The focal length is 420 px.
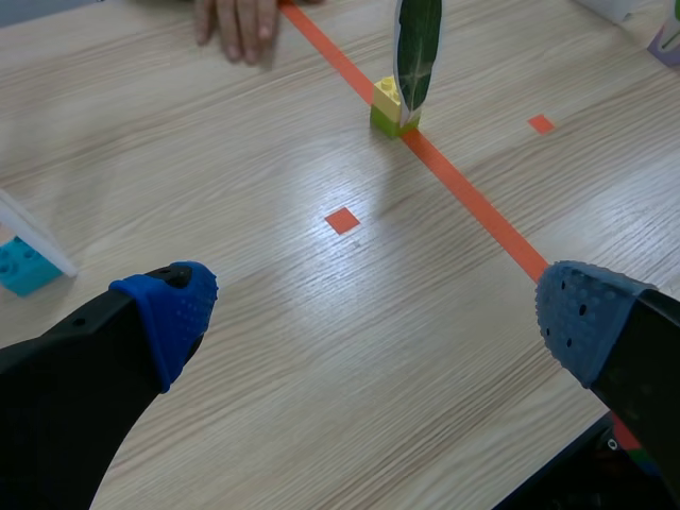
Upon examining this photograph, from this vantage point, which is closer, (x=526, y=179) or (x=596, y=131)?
(x=526, y=179)

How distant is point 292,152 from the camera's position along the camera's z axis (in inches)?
14.04

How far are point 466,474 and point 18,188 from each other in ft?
1.27

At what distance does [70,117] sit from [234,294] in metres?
0.24

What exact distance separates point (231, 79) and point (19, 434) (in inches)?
15.78

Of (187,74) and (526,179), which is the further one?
(187,74)

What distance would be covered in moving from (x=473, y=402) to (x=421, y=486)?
2.34 inches

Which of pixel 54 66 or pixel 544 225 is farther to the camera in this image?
pixel 54 66

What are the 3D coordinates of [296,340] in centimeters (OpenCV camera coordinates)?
(-3.1, 5.1, 27.6)

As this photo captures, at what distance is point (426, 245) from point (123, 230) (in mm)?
229

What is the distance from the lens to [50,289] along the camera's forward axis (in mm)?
288

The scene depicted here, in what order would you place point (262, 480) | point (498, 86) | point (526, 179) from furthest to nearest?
point (498, 86) > point (526, 179) > point (262, 480)

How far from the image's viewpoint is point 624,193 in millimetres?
346

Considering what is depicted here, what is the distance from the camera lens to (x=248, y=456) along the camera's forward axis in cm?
24.2

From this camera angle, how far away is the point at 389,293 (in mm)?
295

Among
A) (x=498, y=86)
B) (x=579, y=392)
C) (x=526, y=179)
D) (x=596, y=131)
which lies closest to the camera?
(x=579, y=392)

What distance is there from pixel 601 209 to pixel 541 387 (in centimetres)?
16.5

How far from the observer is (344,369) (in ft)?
0.88

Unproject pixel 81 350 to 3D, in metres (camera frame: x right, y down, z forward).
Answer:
(-0.045, 0.015, 0.070)

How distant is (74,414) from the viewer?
0.07m

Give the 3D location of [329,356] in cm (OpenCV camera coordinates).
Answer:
(-0.9, 6.0, 27.2)

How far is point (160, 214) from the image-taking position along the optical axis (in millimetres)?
322

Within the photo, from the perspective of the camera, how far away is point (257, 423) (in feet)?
0.82
